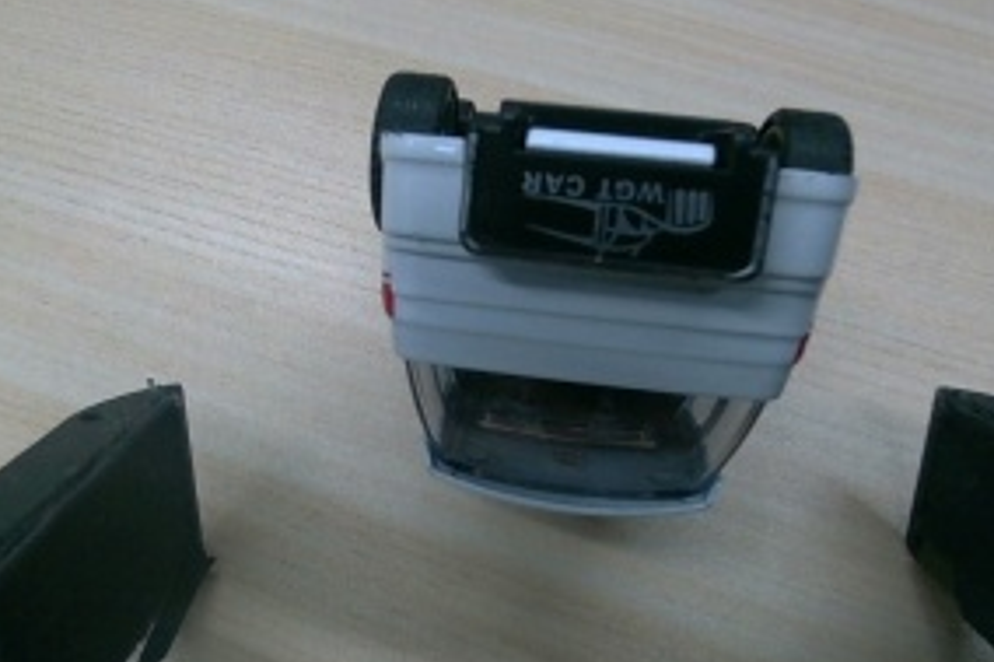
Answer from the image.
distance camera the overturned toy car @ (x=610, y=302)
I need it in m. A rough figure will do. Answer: approximately 0.06 m
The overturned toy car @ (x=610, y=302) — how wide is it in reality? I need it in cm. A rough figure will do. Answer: approximately 3 cm
